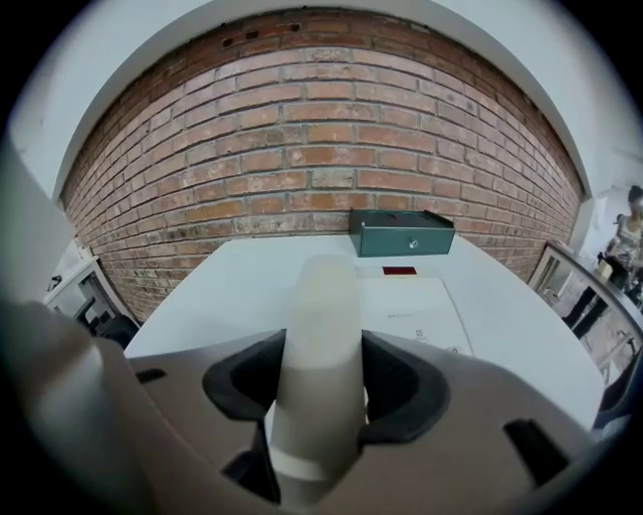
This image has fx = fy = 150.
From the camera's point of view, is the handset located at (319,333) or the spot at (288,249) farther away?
the spot at (288,249)
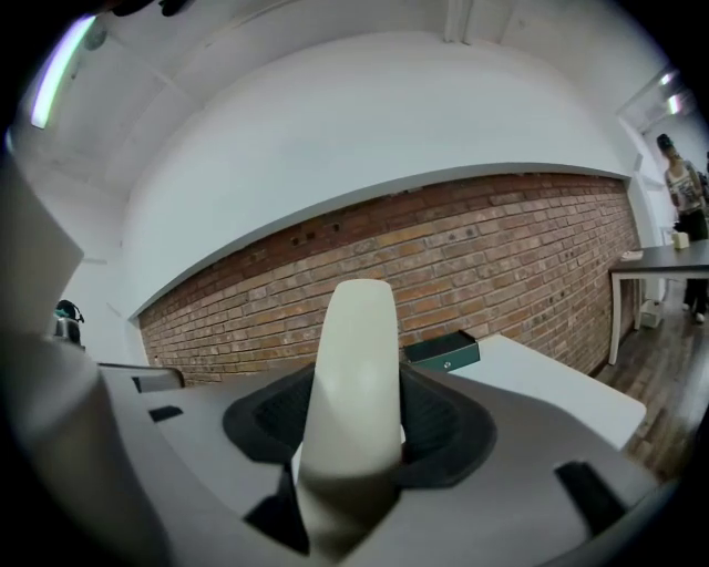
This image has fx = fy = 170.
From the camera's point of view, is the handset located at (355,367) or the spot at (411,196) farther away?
the spot at (411,196)
